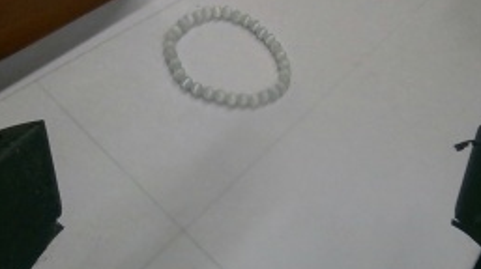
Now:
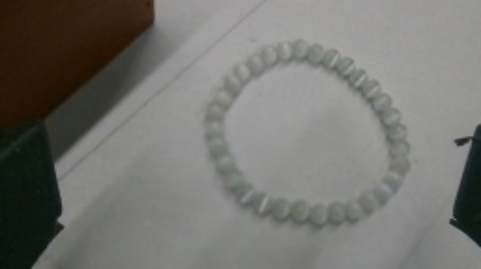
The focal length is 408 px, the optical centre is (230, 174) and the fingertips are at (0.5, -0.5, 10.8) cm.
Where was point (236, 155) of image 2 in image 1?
[181, 60]
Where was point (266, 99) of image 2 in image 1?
[203, 38]
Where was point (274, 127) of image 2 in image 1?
[207, 51]
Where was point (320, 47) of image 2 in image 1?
[239, 12]
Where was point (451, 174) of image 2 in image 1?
[316, 93]
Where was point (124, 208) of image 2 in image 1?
[106, 82]
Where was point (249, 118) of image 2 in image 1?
[192, 46]
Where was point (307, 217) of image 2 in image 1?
[223, 100]
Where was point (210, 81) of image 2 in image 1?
[168, 22]
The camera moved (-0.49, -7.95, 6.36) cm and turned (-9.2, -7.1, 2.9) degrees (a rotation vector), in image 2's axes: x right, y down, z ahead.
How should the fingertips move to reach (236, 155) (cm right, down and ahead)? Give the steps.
Same point in image 1: (181, 60)
Lens distortion: small
Without the rotation = (181, 60) rotated by (9.2, 7.1, -2.9) degrees = (223, -12)
Parallax in y = -12 - 155 = -167 px
Pixels from centre = -12 - 174 = -186 px
Depth = (focal length × move down - pixels from centre × move ahead) / parallax = (408 × (-7.95) - (-186) × 6.36) / (-167) = (-3243.6 - (-1182.96)) / (-167) = -2060.64 / (-167) = 12.3 cm
Right of the camera = (x - centre x) × depth / focal length = (236 - 230) × 12.3 / 408 = 0.2 cm
Down from the camera = (y - centre y) × depth / focal length = (155 - 174) × 12.3 / 408 = -0.6 cm
From the fingertips = (right, down, depth) - fingertips = (0.2, -0.6, 12.3) - (0.5, -0.5, 10.8) = (-0.3, -0.1, 1.5) cm
Between the fingers? maybe
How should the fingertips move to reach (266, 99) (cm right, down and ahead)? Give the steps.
Same point in image 1: (203, 38)
Lens distortion: small
Without the rotation = (203, 38) rotated by (9.2, 7.1, -2.9) degrees = (245, -39)
Parallax in y = -39 - 99 = -138 px
Pixels from centre = -39 - 174 = -213 px
Depth = (focal length × move down - pixels from centre × move ahead) / parallax = (408 × (-7.95) - (-213) × 6.36) / (-138) = (-3243.6 - (-1354.68)) / (-138) = -1888.92 / (-138) = 13.7 cm
Right of the camera = (x - centre x) × depth / focal length = (266 - 230) × 13.7 / 408 = 1.2 cm
Down from the camera = (y - centre y) × depth / focal length = (99 - 174) × 13.7 / 408 = -2.5 cm
From the fingertips = (right, down, depth) - fingertips = (1.2, -2.5, 13.7) - (0.5, -0.5, 10.8) = (0.7, -2.0, 2.9) cm
Between the fingers? no
